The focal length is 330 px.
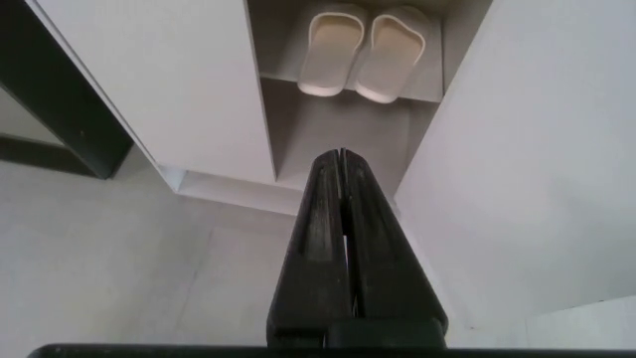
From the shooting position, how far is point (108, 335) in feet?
2.137

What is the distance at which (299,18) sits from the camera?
1.983ft

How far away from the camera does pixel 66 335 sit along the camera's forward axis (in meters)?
0.651

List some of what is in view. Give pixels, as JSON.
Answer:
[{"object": "open door", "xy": [538, 170]}]

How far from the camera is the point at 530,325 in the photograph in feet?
2.079

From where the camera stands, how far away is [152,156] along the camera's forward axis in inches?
29.08

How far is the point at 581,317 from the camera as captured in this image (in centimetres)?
63.6

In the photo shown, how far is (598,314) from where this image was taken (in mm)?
635

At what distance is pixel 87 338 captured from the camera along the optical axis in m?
0.645
